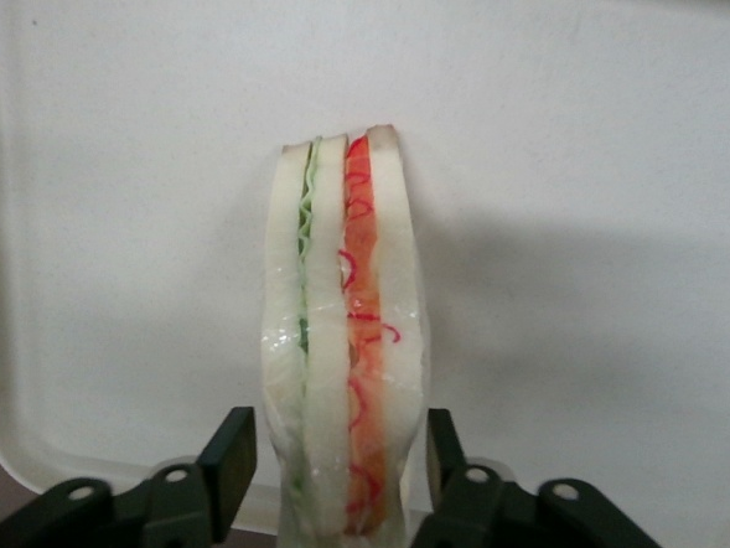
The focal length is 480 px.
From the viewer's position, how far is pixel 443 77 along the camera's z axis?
18.4cm

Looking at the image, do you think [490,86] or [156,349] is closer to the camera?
[490,86]

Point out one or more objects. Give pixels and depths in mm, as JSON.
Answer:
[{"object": "sandwich", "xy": [343, 341], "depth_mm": 135}]

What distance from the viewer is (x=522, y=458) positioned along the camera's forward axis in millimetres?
228

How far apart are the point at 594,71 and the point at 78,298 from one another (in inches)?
9.45

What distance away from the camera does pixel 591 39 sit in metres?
0.176

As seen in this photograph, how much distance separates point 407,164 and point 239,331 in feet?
0.349

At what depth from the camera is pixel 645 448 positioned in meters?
0.221

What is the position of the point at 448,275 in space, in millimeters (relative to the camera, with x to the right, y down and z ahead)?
(36, 1, 206)

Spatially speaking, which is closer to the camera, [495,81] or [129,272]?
[495,81]

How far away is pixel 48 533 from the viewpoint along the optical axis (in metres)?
0.095

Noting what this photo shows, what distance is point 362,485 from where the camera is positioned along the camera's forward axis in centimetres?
13.4

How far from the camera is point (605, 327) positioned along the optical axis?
0.207 m

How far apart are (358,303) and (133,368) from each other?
148 mm

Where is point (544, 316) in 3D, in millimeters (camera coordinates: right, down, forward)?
(79, 19, 207)

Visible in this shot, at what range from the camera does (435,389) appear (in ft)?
0.728

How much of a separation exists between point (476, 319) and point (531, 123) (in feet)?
0.276

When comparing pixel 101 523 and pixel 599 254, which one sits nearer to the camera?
pixel 101 523
